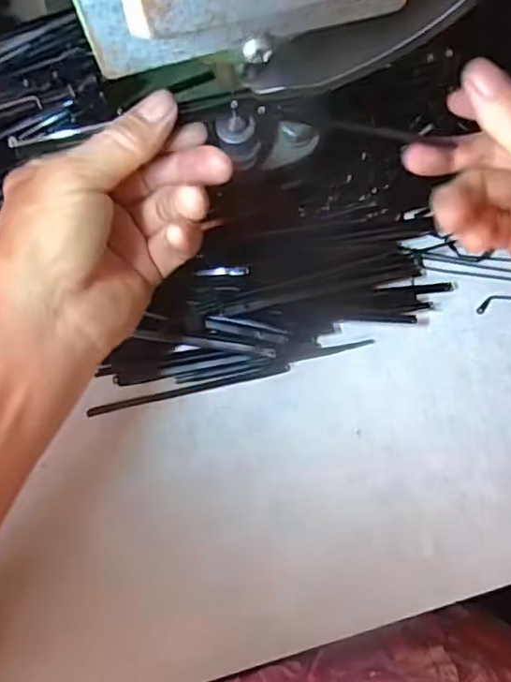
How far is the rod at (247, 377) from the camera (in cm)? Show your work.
Edges: (89, 418), (364, 339)
Physical span ~ 14.2 cm
Apparent span = sqrt((364 - 89)**2 + (418 - 339)**2) = 286 px
Focal length ~ 610 px
Distance = focal length * physical span / apparent span = 610 * 14.2 / 286 = 30.3 cm
